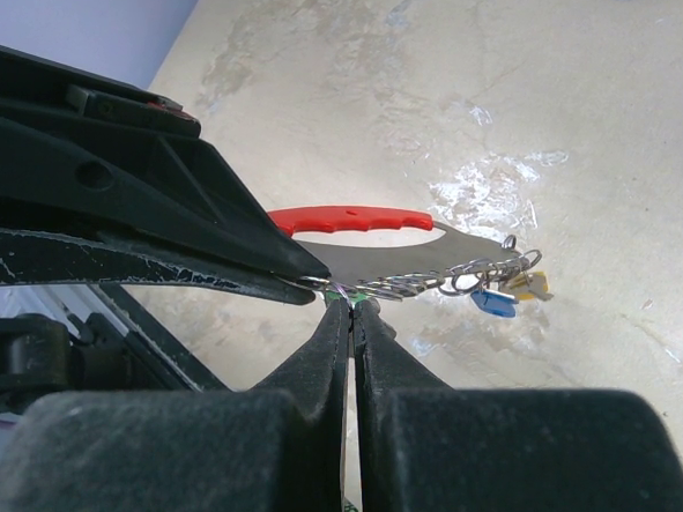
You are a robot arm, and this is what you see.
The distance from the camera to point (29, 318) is 42.7 centimeters.
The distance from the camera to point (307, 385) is 8.0 centimeters.
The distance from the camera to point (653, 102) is 33.9 centimeters.
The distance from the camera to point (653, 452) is 3.0 centimeters.
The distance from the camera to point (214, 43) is 62.4 centimeters.
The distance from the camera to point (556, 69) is 38.3 centimeters.
